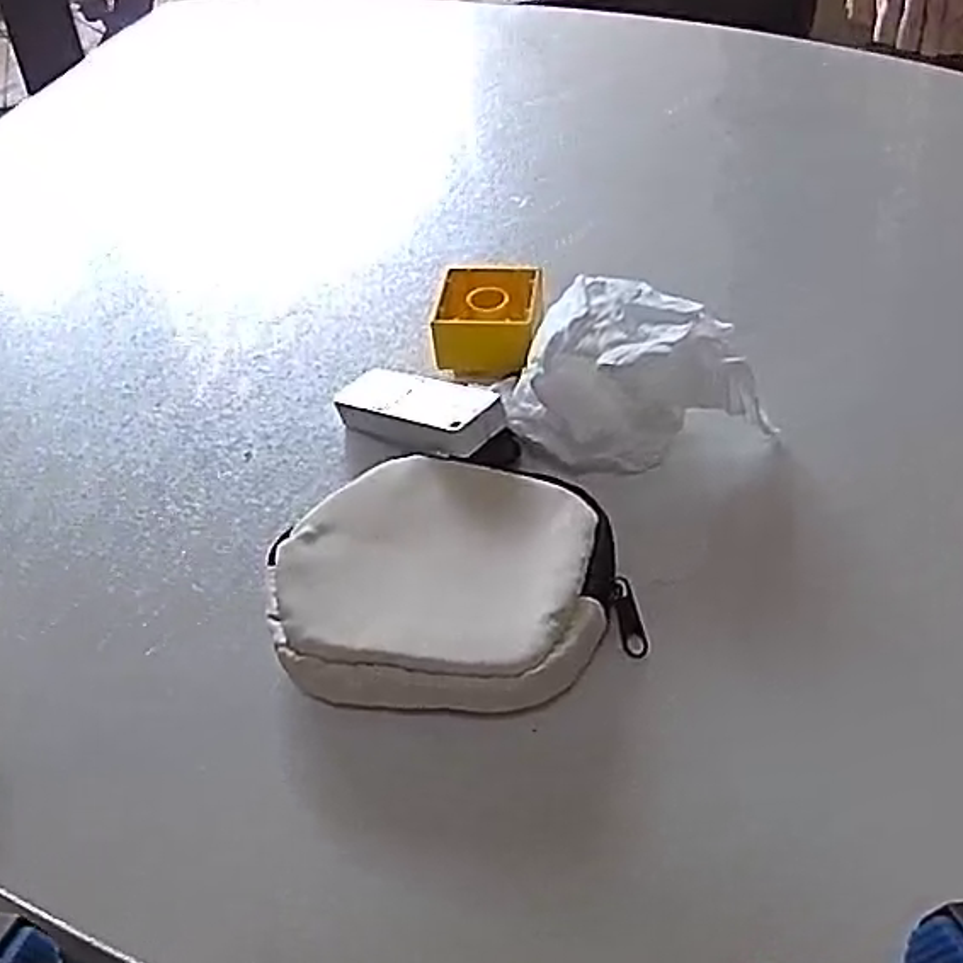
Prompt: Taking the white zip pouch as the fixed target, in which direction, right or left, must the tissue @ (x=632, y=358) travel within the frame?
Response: left

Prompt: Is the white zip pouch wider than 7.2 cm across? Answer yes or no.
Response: yes

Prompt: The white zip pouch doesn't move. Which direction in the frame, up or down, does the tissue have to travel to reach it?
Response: down

